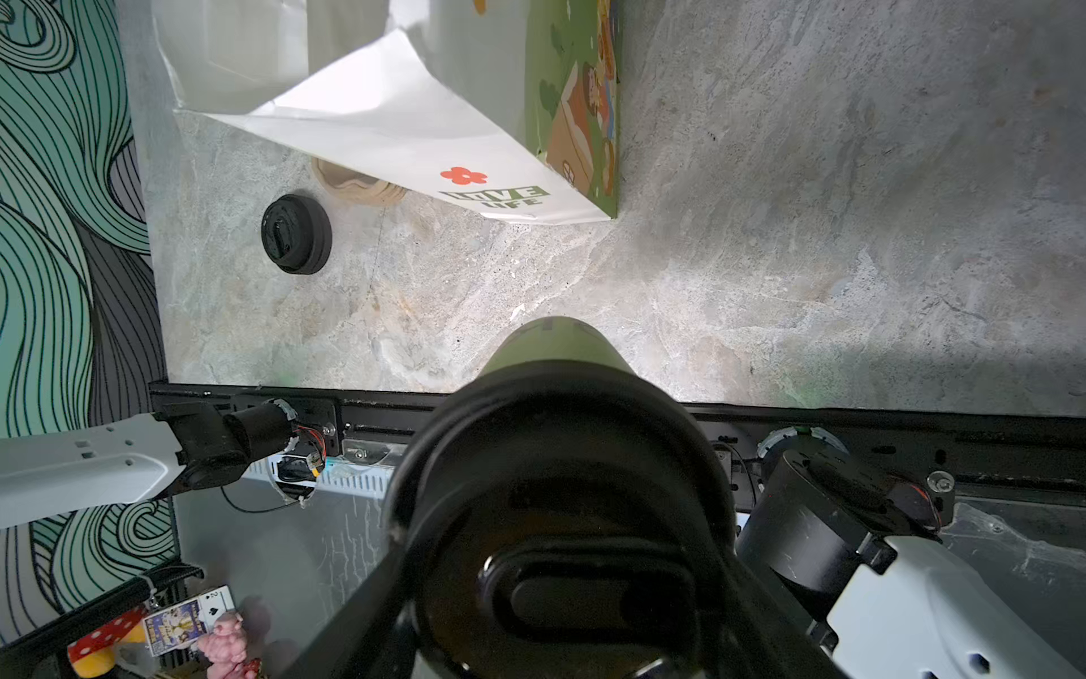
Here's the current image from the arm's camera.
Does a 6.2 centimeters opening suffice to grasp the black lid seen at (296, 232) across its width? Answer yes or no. No
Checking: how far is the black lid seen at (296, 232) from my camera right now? Around 44.4 centimeters.
